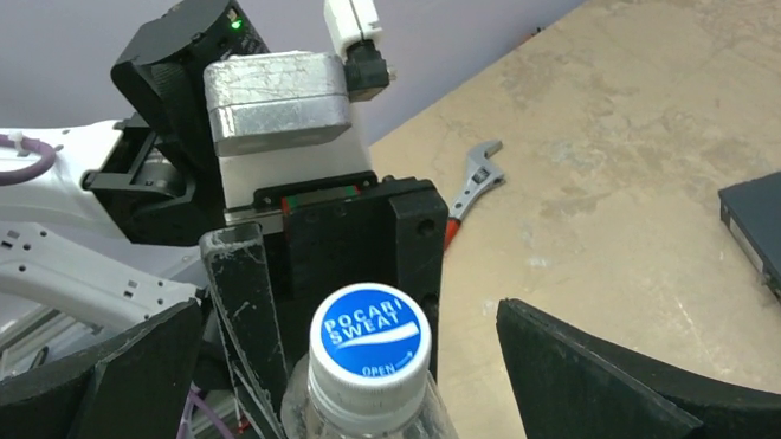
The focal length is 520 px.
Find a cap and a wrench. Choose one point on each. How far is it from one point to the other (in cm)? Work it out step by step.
Cap: pixel (370, 328), depth ≈ 11.8 cm
Wrench: pixel (485, 176), depth ≈ 63.9 cm
Gap across the image ≈ 16.3 cm
Depth gap = 63.9 - 11.8 = 52.1 cm
Total distance = sqrt(gap across the image^2 + depth gap^2) = sqrt(16.3^2 + 52.1^2) = 54.6 cm
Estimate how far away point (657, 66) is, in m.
0.631
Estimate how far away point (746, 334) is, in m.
0.414
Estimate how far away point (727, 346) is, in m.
0.415
